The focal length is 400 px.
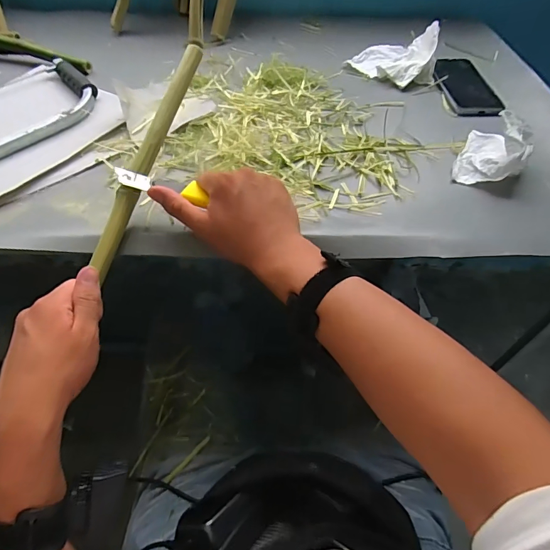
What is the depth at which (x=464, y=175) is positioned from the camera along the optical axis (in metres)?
0.485

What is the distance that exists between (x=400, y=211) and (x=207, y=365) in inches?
37.02

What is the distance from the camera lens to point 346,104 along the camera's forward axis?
1.935 feet

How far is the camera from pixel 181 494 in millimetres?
471

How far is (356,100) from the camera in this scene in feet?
1.949

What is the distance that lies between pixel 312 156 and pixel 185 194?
191mm

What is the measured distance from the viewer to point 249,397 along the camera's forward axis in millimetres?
1215

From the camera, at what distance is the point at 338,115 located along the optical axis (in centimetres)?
56.9

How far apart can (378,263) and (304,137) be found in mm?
995

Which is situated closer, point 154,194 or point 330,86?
point 154,194

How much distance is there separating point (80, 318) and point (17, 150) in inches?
11.92

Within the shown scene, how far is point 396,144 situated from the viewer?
527mm

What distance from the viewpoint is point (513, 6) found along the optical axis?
1.212 m

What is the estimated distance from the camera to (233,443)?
540 mm

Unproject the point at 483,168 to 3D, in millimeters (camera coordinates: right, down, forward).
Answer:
(251, -128, 475)

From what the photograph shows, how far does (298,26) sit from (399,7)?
0.768ft

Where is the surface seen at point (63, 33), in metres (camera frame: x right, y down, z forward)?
(-0.399, -0.454, 0.744)

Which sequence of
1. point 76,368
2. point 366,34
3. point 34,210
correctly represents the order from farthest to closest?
point 366,34, point 34,210, point 76,368

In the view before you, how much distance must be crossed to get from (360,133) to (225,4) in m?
0.396

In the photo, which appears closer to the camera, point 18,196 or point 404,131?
point 18,196

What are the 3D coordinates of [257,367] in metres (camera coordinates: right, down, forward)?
(-0.056, 0.291, 1.243)

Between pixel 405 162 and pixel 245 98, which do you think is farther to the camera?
pixel 245 98

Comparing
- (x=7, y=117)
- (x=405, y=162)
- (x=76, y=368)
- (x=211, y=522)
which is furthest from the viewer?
(x=7, y=117)
